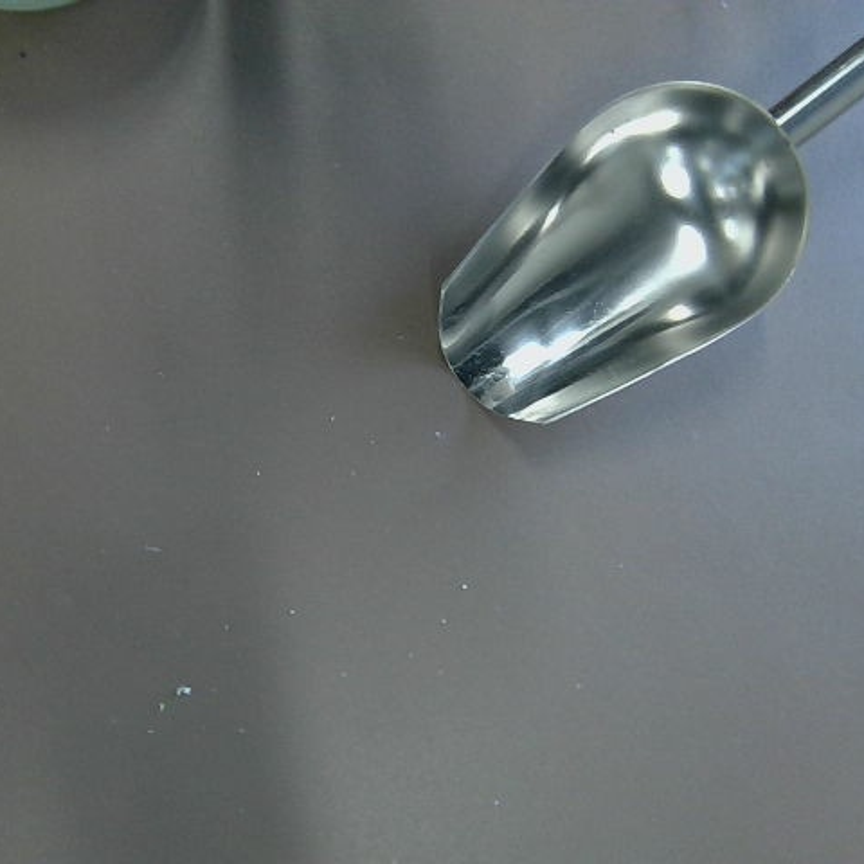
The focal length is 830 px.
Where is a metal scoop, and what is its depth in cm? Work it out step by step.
Position in the image: (663, 229)
Opposite edges: (617, 101), (793, 266)
Span in pixels = √((793 − 617)² + (266 − 101)²) = 241 px
Real span ≈ 9.1 cm
Distance = focal length × real span / span in pixels = 830 × 9.1 / 241 = 31.3 cm
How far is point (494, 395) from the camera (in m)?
0.33
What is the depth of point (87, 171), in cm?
34.1
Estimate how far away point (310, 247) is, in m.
0.34
